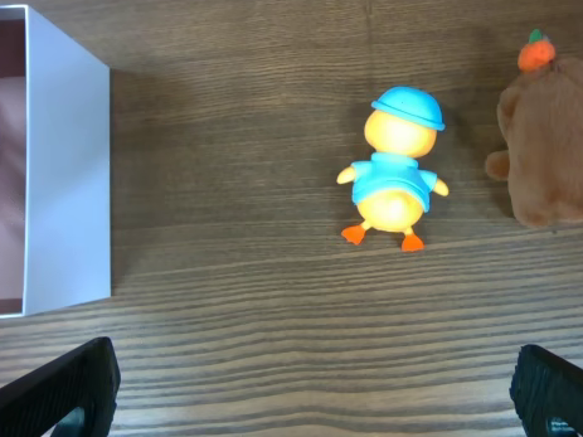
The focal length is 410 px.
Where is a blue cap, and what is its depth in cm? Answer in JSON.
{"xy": [406, 102], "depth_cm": 27.8}
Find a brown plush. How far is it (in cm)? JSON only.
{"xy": [582, 165], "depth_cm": 24.2}
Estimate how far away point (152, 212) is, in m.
0.327
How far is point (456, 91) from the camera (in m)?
0.326
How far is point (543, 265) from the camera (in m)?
0.312
